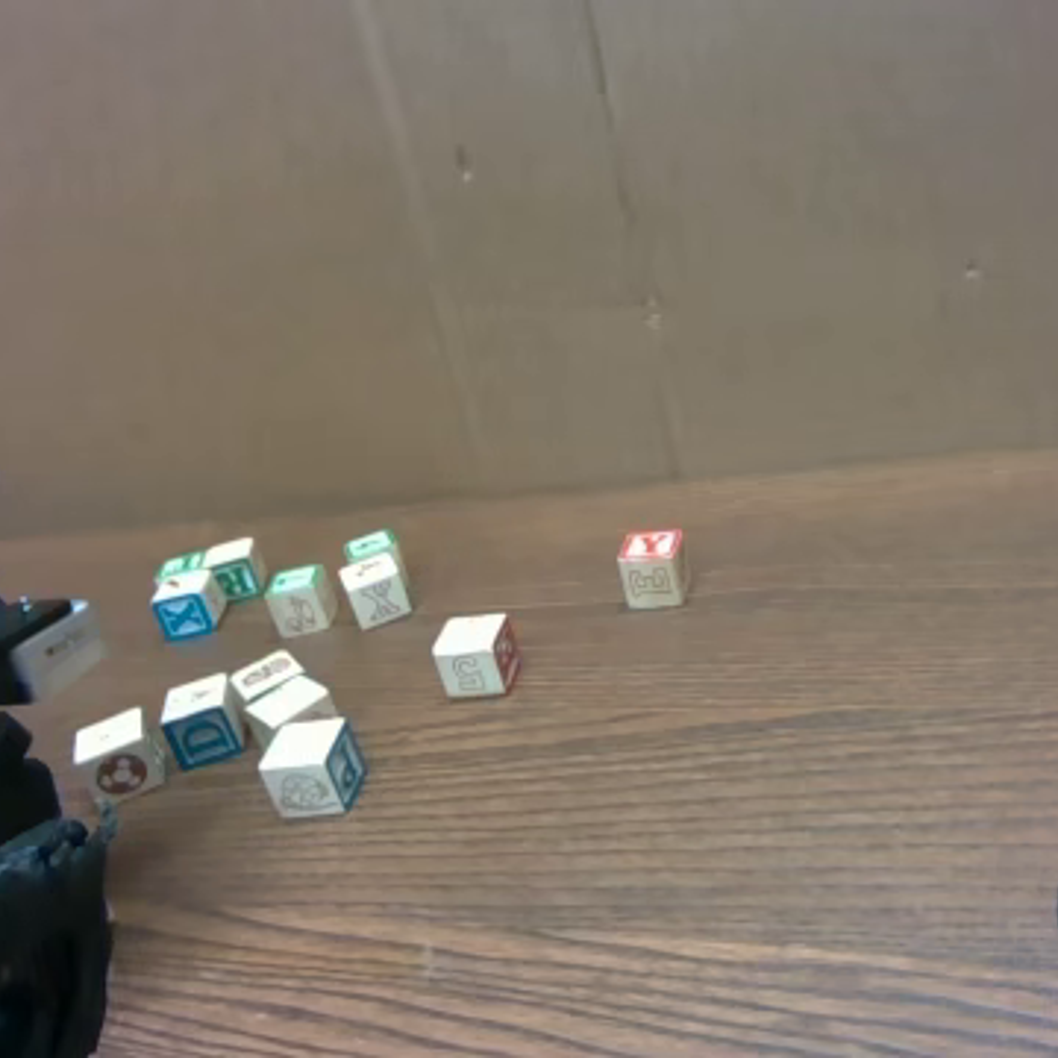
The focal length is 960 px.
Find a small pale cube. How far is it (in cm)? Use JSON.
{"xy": [312, 768], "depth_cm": 39.4}
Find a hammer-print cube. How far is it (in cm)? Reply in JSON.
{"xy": [653, 559], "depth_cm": 49.5}
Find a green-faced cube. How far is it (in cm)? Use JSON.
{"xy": [301, 598], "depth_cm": 55.1}
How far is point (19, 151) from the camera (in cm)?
68.8
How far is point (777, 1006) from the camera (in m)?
0.283
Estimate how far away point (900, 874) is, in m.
0.317
